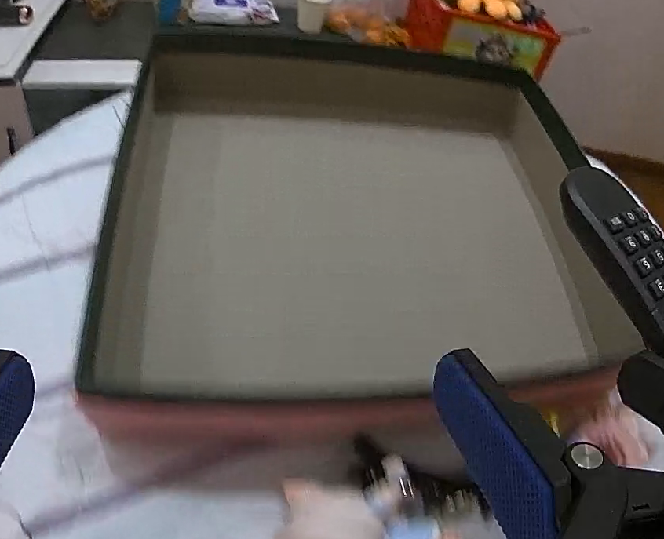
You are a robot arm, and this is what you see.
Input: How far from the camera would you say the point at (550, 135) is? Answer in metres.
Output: About 0.312 meters
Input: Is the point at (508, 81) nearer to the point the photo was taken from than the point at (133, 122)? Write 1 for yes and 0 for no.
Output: 0
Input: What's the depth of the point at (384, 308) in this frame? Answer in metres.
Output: About 0.254 meters
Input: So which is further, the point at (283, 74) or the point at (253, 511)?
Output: The point at (283, 74)
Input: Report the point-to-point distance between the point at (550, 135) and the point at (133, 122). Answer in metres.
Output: About 0.276 meters
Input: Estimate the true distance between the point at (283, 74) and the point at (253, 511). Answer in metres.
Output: About 0.264 meters
